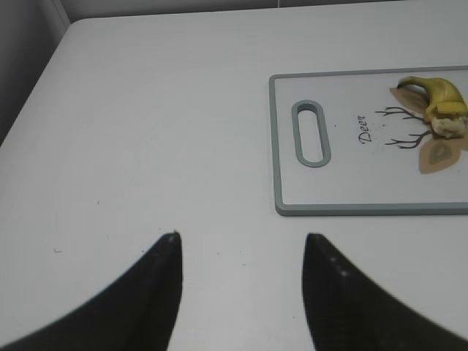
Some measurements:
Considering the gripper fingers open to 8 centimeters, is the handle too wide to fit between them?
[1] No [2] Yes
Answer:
1
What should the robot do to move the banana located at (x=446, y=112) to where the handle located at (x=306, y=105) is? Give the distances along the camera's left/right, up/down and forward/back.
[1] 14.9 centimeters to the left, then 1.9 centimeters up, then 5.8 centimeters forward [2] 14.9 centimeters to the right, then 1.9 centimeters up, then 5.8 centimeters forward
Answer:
1
